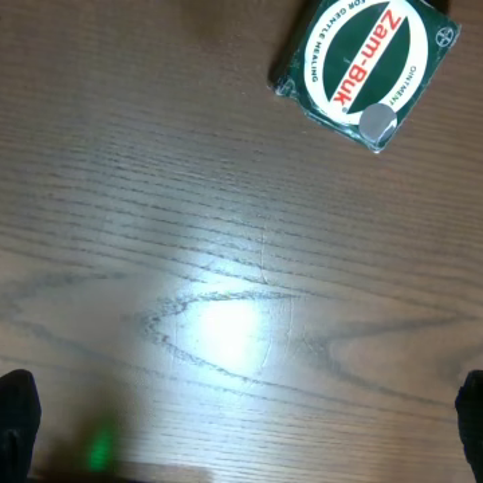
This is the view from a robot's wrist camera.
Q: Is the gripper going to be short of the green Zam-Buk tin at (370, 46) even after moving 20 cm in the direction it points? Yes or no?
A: no
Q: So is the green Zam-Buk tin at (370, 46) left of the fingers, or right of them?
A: right
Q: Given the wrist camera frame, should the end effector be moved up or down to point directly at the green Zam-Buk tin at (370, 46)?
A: up
